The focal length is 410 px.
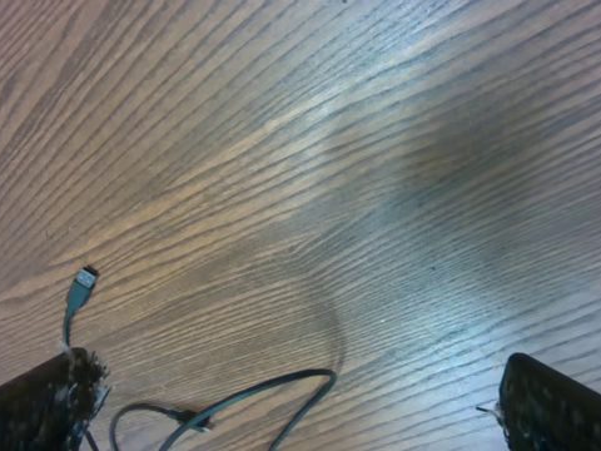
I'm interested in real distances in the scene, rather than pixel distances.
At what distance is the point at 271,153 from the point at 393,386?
0.571 ft

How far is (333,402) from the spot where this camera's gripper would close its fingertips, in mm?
219

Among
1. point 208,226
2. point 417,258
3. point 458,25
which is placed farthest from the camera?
point 208,226

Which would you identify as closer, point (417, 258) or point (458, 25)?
point (458, 25)

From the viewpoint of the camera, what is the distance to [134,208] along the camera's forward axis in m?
0.285

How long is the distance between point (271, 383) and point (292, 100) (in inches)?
7.97

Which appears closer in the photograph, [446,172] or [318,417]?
[446,172]

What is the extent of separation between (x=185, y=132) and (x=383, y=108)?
0.122 m

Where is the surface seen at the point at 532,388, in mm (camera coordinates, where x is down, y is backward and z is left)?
(34, -84, -49)

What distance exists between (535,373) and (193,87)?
0.742ft

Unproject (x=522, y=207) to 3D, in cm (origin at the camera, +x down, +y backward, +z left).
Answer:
(-1.0, -21.3, -11.8)

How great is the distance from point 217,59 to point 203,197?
8.5cm

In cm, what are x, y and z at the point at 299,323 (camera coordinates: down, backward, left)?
(6.7, -27.7, 0.0)

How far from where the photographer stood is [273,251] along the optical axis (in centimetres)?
26.4

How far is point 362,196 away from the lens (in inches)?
9.29

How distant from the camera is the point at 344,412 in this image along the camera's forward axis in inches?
11.49

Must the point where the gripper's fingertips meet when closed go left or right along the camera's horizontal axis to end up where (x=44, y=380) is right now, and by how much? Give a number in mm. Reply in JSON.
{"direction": "left", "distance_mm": 48}

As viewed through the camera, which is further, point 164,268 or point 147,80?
point 164,268

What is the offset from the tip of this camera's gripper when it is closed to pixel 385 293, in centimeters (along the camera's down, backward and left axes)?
(0.8, -15.7, -5.2)

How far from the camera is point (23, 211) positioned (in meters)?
0.316

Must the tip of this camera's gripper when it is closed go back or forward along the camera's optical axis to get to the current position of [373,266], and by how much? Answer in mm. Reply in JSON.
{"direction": "forward", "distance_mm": 153}

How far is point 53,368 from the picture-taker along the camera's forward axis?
7.8 cm

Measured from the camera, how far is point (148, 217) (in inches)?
11.17

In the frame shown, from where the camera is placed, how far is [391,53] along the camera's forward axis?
207mm

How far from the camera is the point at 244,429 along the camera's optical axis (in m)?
0.325

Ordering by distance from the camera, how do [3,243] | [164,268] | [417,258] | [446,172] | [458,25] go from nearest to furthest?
[458,25] → [446,172] → [417,258] → [164,268] → [3,243]

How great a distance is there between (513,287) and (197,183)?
0.201 meters
